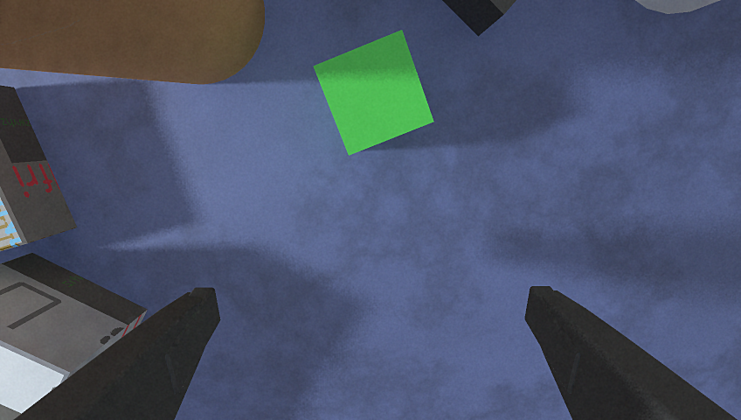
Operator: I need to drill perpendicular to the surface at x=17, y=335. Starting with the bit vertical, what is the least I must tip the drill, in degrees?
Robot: 90
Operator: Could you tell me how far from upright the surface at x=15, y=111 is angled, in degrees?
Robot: 0
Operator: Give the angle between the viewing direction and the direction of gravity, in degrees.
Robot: 11
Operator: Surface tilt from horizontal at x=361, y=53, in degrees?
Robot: 0
